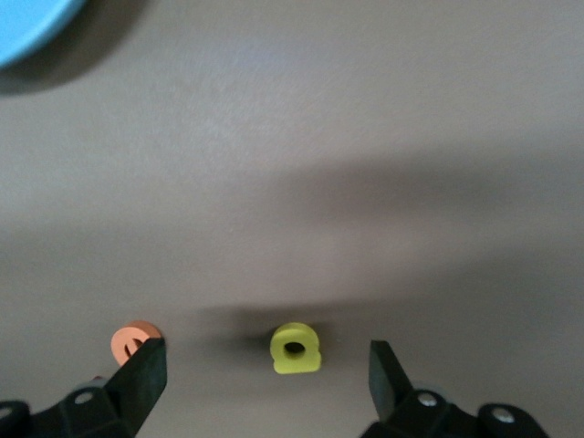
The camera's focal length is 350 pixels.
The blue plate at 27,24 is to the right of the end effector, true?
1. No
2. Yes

1

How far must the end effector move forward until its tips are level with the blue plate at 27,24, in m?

0.007m.

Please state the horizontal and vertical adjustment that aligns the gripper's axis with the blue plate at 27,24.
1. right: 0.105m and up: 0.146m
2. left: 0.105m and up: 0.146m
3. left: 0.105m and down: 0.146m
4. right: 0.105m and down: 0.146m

2

